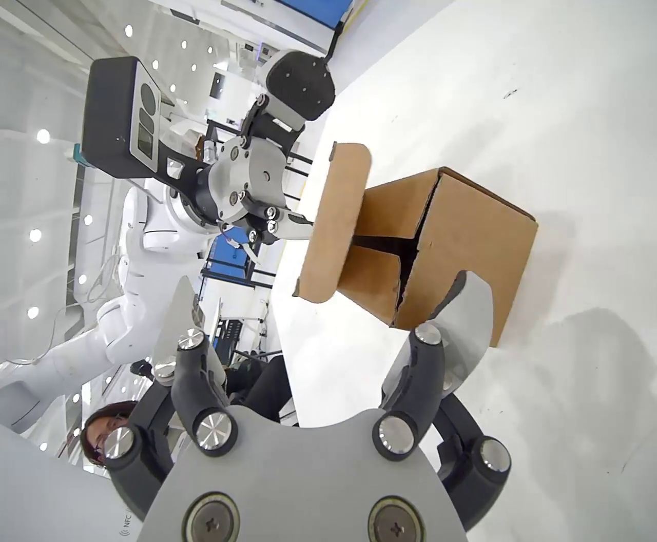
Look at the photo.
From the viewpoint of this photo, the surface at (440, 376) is 7 centimeters away.
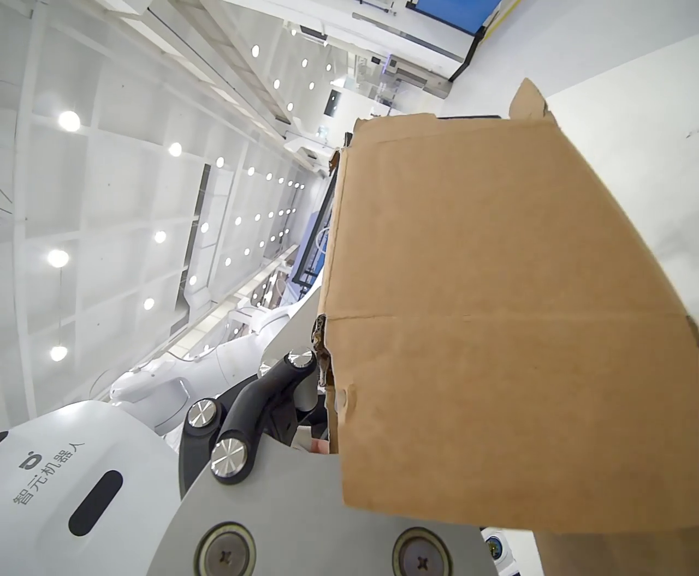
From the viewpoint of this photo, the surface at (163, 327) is 434 centimeters away.
